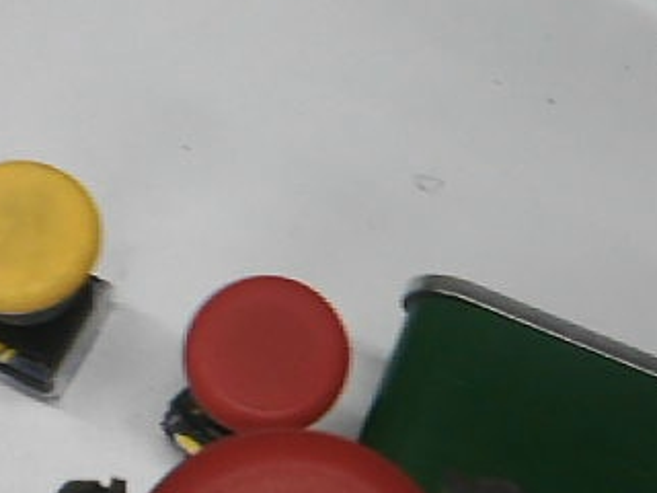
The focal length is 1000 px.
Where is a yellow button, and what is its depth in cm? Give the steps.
Pixel: (15, 237)
Opposite edges: (16, 161), (16, 315)
Size in pixels = 315 - 161 = 154 px
True size ≈ 3.8 cm
Distance = focal length × true size / size in pixels = 1000 × 3.8 / 154 = 24.7 cm
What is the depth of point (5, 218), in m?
0.233
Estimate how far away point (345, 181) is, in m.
0.331
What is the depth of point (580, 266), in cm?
33.0
